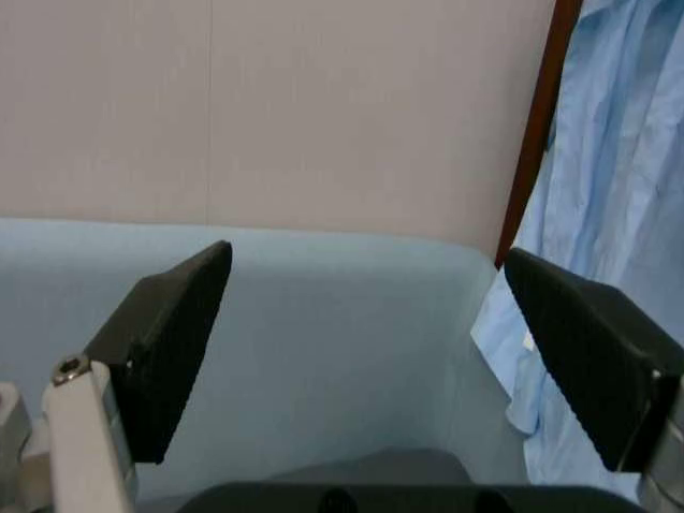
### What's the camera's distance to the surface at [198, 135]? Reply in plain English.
The camera is 0.636m from the surface at [198, 135].

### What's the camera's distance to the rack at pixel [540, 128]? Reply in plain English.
The camera is 0.783m from the rack at pixel [540, 128].

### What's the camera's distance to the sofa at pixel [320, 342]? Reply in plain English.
The camera is 0.737m from the sofa at pixel [320, 342].

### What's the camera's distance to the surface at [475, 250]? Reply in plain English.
The camera is 0.871m from the surface at [475, 250].

